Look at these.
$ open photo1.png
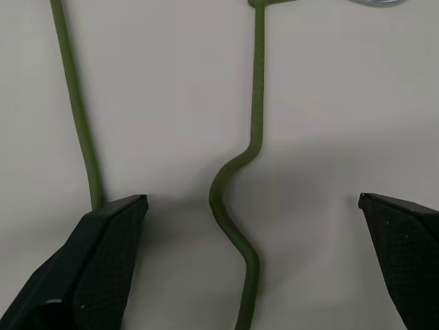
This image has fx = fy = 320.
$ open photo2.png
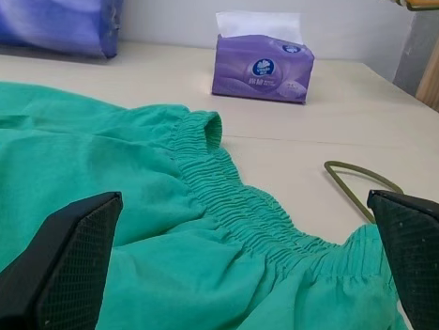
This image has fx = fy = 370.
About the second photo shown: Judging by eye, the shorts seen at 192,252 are 18 cm from the camera.
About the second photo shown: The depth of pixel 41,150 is 21 cm.
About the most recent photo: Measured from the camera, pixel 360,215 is 25 cm away.
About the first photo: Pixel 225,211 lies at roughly 10 cm from the camera.
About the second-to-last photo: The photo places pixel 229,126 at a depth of 11 cm.
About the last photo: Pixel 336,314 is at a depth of 14 cm.
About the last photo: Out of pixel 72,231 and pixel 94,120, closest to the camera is pixel 72,231.
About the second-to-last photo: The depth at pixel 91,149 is 10 cm.
